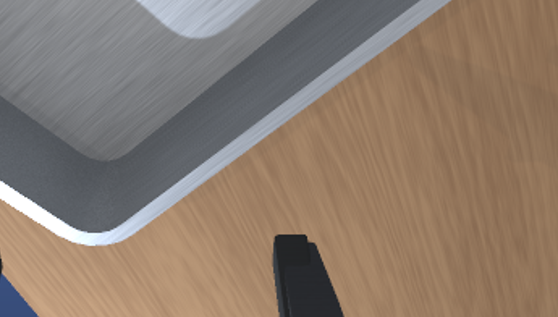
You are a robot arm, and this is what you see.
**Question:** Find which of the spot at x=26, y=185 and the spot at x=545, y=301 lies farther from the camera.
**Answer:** the spot at x=545, y=301

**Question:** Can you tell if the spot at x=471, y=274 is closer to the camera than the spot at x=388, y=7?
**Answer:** no

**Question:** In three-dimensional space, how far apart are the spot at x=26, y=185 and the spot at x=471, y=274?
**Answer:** 254 mm

